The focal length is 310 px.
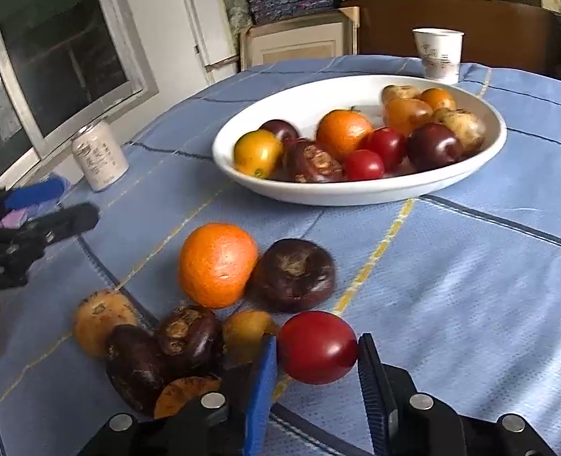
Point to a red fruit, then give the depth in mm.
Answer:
(317, 347), 114 mm

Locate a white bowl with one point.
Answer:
(317, 195)

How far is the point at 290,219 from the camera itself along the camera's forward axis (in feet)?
0.725

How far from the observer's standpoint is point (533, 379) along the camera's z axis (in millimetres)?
93

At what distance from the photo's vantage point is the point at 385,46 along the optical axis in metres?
1.111

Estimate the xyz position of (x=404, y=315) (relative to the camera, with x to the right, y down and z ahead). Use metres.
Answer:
(0.061, 0.043, 0.142)

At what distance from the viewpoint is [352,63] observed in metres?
0.543

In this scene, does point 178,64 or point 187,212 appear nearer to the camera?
point 187,212

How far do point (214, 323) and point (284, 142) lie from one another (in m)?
0.152

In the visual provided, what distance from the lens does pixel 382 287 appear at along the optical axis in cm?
15.9

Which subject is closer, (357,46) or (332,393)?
(332,393)

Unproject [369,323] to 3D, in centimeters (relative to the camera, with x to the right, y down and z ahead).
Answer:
(4.4, 4.7, 14.5)

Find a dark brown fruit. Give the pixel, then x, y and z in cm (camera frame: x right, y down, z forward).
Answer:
[296,273], at (0.8, 2.3, 15.7)

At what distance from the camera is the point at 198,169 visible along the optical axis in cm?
33.4

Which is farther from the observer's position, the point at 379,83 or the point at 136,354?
the point at 379,83

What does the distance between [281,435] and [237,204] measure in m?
0.182

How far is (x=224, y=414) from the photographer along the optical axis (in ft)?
0.238

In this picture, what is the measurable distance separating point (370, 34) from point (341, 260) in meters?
1.316

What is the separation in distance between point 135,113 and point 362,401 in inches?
58.66

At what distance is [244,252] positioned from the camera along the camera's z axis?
6.39 inches
